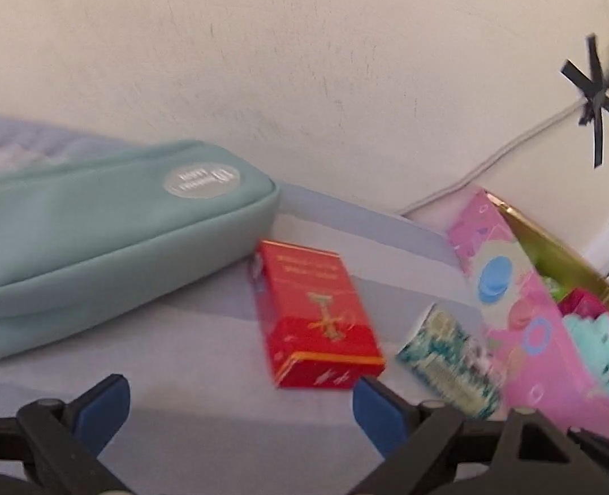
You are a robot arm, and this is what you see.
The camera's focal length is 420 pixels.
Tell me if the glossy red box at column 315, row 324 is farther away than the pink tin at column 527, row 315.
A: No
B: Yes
A: No
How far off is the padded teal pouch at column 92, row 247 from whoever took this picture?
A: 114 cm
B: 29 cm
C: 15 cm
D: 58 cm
C: 15 cm
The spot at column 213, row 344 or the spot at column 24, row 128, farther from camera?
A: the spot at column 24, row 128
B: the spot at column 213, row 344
A: the spot at column 24, row 128
